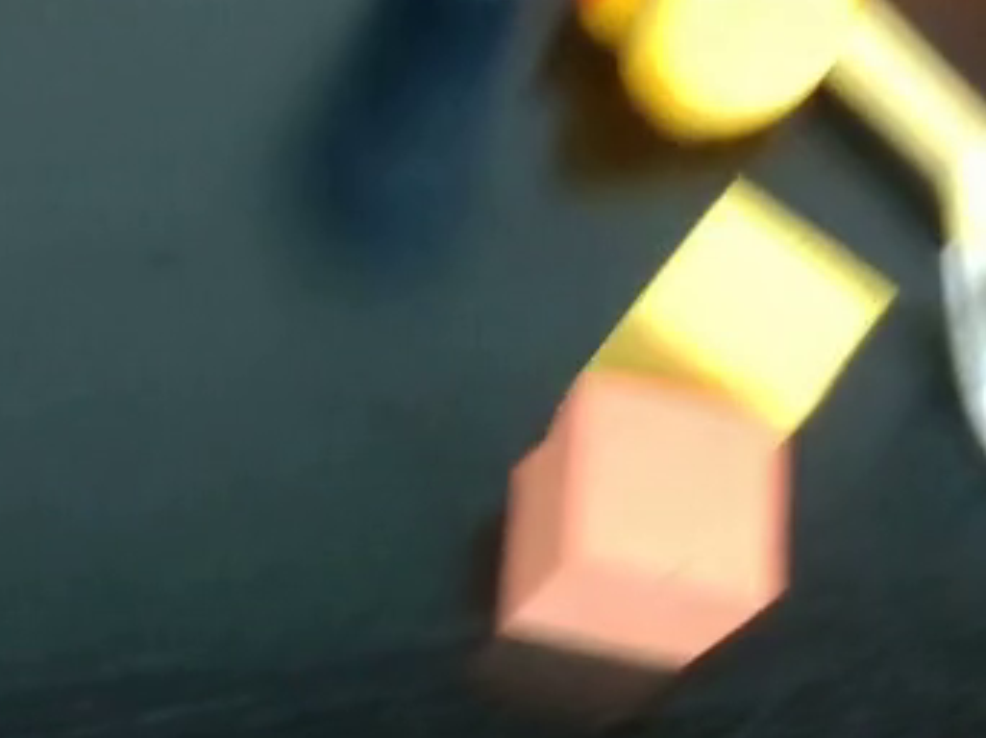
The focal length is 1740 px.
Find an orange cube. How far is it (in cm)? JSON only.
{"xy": [644, 546], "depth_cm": 28.3}
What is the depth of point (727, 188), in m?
0.356
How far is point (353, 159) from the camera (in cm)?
34.2
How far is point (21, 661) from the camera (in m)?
0.291
